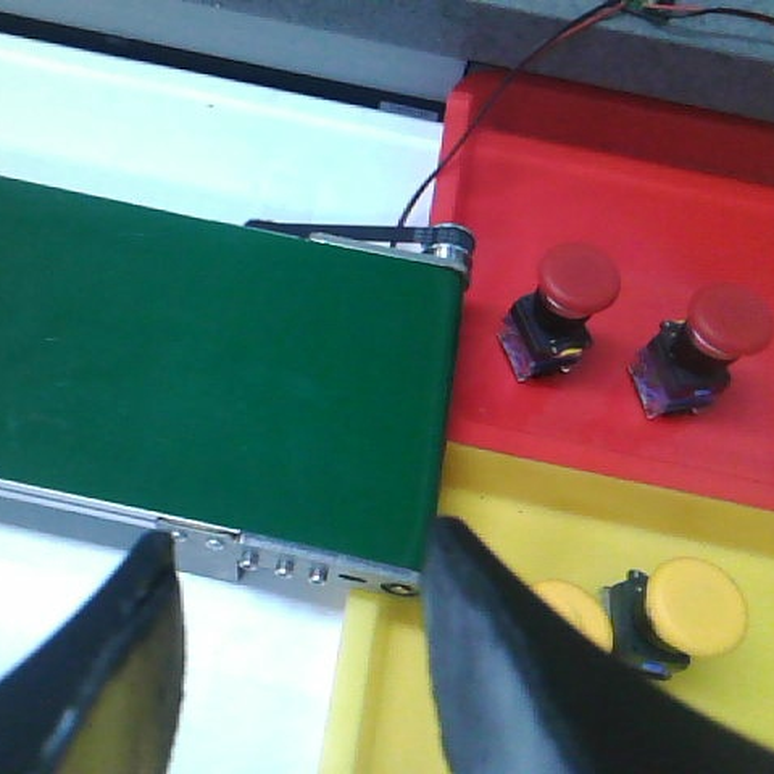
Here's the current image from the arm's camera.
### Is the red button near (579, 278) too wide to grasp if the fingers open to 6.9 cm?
No.

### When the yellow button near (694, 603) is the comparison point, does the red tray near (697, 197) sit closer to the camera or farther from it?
farther

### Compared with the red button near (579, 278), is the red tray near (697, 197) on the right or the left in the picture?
right

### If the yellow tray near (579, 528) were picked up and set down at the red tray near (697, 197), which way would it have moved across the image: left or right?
right

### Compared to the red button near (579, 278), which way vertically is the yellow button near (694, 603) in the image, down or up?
down

